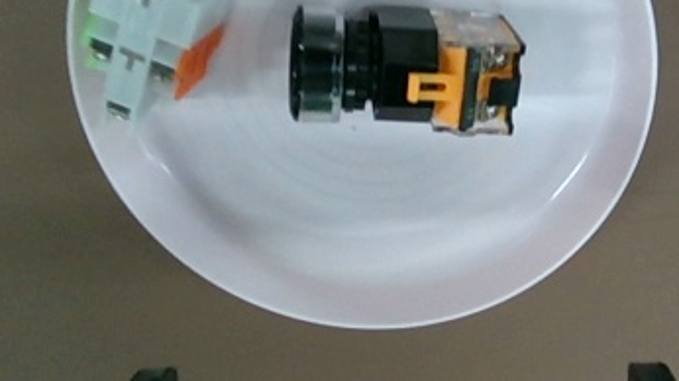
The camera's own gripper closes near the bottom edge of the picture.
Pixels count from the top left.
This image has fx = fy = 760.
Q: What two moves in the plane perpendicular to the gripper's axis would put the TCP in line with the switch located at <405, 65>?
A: Left by 0.002 meters, then up by 0.064 meters
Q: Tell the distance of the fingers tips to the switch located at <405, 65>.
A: 0.087 meters
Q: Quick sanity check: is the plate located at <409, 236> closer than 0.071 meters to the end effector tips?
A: No
